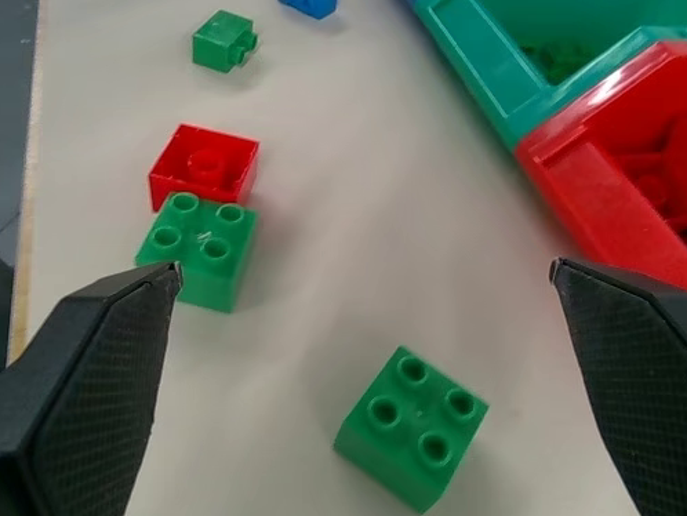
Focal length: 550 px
How far into the scene is the spot at (673, 312), counting from the camera? Answer in inches.
Answer: 2.9 in
quick check: the spot at (208, 35) or the spot at (560, 170) closer to cam?
Answer: The spot at (560, 170)
Would you say the spot at (133, 480) lies more than 6 in from where the camera is? Answer yes or no.
Answer: No
Please determine whether the spot at (33, 266) is closer to the camera than the spot at (3, 378). Answer yes or no.
Answer: No
Please give distance of the spot at (3, 378) from the spot at (673, 312). Answer in inches.
Answer: 3.3 in
Estimate depth: the spot at (529, 155). Answer in inches.
Answer: 8.8 in
